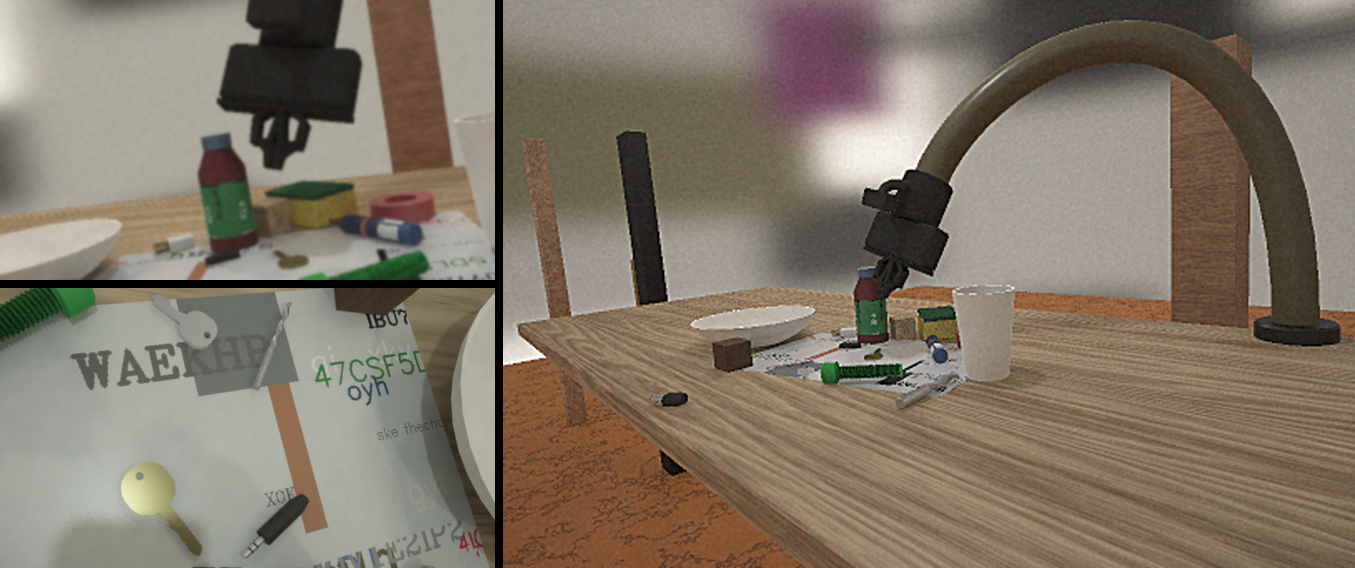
How far away does point <264, 308> sit from the point where this was shot (inches)? Leave out the unit.
Answer: 9.2
Distance from the bolt seen at <7, 319> to the plug seen at <278, 522> (inches)? Leave out the unit.
Answer: 6.4
Camera distance of the key seen at <156, 499> (inches)? Leave out the unit.
Answer: 7.3
camera to the plug seen at <278, 522> distance pls
In inches, please. Leave out the unit.
Answer: 7.7
